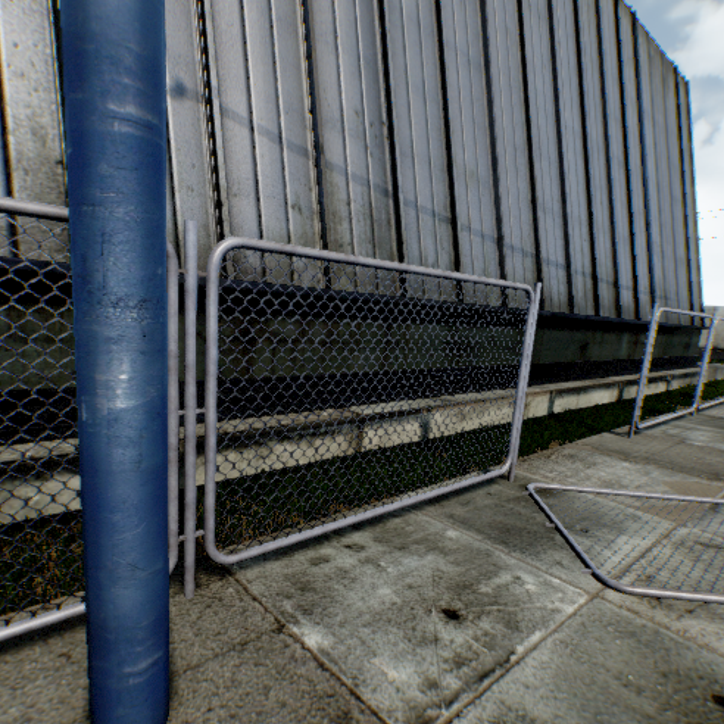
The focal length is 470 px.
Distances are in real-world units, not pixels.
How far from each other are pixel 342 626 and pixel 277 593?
1.65 feet

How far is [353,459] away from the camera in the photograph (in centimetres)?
572

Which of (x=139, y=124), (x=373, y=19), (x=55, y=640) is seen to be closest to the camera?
(x=139, y=124)

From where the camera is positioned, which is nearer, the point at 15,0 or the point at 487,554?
the point at 487,554

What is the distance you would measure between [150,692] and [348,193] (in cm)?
625

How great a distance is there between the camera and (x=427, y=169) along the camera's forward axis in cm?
808

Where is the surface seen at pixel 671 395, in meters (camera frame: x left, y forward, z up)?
(-9.16, 14.07, -1.04)

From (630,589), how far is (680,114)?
71.5ft

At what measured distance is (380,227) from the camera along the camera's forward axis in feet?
23.6

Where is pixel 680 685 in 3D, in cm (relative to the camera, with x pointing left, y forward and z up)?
(-168, 238, -171)

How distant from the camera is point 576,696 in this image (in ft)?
7.37

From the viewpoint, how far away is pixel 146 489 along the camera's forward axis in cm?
170

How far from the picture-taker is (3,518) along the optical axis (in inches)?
138

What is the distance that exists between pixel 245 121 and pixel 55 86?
6.46 ft

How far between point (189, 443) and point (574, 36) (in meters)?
14.6

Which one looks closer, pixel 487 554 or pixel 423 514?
pixel 487 554

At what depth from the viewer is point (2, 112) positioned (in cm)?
416

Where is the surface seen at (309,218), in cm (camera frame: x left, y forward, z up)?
(69, 631, 184)

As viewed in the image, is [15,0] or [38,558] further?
[15,0]

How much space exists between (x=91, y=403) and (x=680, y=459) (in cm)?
770

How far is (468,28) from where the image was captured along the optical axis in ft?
30.5

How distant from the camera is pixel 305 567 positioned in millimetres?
3230

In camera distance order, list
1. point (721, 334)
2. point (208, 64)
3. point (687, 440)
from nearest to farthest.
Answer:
point (208, 64) < point (687, 440) < point (721, 334)
